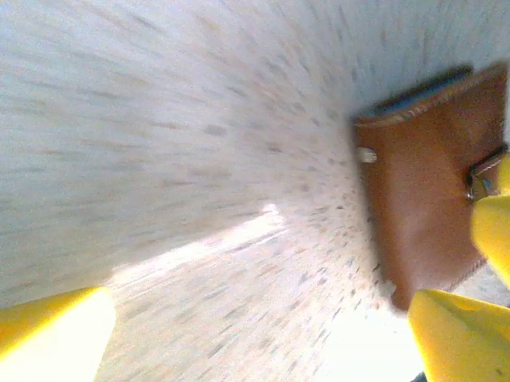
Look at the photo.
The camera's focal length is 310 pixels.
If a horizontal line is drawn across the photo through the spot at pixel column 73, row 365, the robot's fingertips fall above it.
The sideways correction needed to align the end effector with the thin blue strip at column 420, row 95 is 7.3 cm to the right.
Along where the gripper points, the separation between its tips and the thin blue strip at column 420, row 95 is 7.8 cm.
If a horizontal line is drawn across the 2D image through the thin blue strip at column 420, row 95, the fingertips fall below it.
